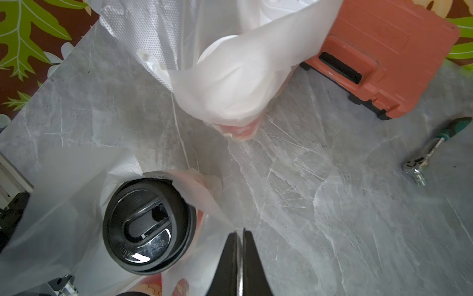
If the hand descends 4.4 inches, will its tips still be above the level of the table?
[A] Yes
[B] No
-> [A] Yes
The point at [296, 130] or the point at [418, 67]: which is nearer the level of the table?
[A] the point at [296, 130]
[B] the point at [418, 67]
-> [A] the point at [296, 130]
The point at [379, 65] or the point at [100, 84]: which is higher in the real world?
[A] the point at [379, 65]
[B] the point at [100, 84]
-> [A] the point at [379, 65]
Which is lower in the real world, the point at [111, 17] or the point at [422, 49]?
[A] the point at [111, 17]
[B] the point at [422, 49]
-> [B] the point at [422, 49]
